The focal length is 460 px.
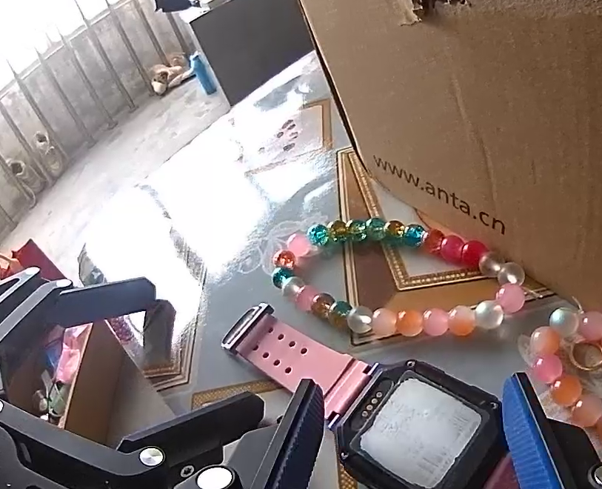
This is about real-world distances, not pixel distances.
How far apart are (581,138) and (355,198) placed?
12.7 centimetres

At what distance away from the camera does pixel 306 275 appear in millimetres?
188

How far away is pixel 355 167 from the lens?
0.751 ft

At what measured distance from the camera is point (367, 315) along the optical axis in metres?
0.16

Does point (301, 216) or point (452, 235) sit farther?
point (301, 216)

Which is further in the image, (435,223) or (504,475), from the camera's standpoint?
(435,223)

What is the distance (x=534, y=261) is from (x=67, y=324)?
0.620 feet

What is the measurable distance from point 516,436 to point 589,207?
0.06 metres

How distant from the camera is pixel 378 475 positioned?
0.11 m

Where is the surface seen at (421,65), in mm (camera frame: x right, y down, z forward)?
(33, -54, 124)

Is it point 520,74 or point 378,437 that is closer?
point 520,74

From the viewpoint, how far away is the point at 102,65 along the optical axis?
2.19 m

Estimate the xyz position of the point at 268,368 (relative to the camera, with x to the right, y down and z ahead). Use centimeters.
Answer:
(-1.3, 4.3, 15.7)

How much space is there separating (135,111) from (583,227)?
2513 millimetres

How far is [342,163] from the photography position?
23.6cm

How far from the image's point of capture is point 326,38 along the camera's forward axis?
0.16 meters

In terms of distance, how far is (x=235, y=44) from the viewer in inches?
56.44

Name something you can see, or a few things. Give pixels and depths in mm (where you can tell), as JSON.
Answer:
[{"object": "gold ring", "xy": [589, 356]}, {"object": "long multicoloured bead bracelet", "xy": [398, 275]}, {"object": "watch", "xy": [424, 446], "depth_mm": 108}]
